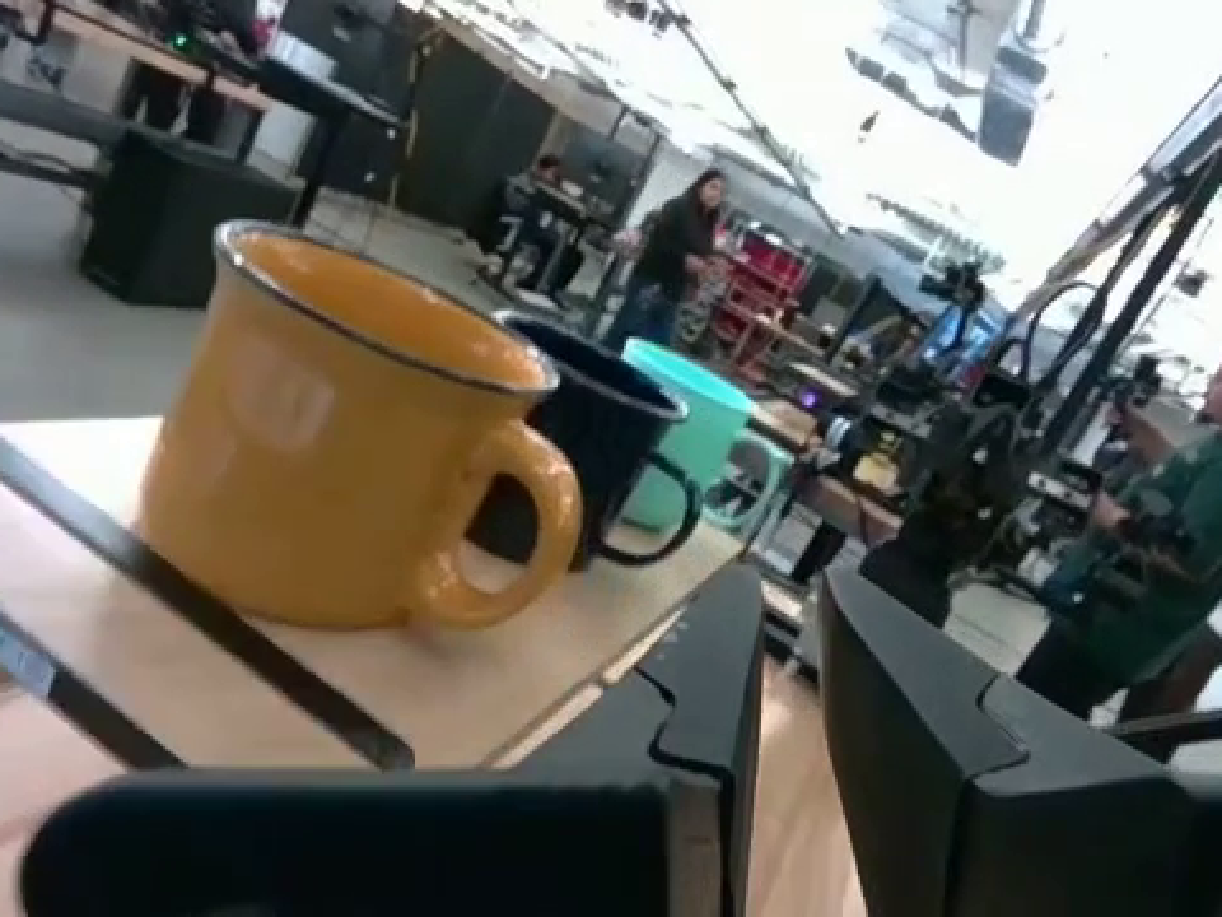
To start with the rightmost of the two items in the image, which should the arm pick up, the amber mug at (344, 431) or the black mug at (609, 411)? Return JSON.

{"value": "the black mug"}

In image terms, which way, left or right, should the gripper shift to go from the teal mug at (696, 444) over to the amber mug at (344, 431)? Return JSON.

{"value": "left"}

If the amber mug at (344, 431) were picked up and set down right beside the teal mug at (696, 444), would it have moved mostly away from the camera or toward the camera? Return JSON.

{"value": "away from the camera"}

